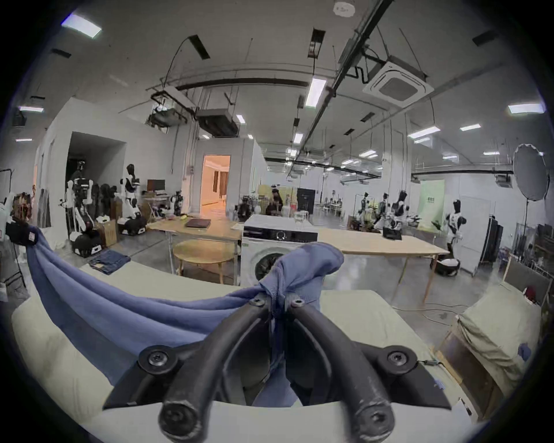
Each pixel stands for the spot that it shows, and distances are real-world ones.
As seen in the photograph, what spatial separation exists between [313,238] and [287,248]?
21.7 cm

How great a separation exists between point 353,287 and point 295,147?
7.643 m

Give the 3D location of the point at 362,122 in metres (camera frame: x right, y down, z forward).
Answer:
(4.245, -4.921, 6.460)

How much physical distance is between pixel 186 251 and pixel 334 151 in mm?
8848

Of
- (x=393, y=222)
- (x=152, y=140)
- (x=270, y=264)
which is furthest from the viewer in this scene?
(x=152, y=140)

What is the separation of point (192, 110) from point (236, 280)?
5620 mm

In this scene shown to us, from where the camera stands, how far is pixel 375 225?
459.8 centimetres

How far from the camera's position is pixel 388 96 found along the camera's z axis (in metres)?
2.014

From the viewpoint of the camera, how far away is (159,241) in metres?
2.667

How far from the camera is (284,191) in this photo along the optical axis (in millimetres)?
7125

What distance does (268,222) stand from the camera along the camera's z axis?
4.564 ft

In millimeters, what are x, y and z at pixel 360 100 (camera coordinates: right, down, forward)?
(3249, -4722, 4687)

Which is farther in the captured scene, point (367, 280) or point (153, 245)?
point (153, 245)

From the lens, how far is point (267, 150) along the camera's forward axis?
28.184ft

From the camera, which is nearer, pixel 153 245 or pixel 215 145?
pixel 153 245

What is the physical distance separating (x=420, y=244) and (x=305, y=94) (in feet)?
21.246

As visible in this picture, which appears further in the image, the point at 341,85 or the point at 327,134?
the point at 327,134

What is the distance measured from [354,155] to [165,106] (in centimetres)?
868.1

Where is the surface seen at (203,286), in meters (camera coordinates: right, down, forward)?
(-0.409, 0.365, 0.815)

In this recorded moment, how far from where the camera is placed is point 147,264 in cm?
178.2

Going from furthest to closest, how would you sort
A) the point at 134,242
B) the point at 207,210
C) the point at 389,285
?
the point at 207,210
the point at 134,242
the point at 389,285

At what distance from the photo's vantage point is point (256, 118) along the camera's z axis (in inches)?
295.56

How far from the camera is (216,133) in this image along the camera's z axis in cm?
515.8
